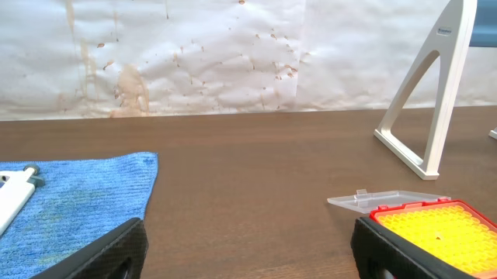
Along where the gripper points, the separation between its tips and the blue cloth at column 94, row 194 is 20 cm.
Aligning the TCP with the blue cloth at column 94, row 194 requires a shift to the left.
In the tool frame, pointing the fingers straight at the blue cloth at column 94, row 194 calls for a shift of 22 cm to the left and 15 cm down.
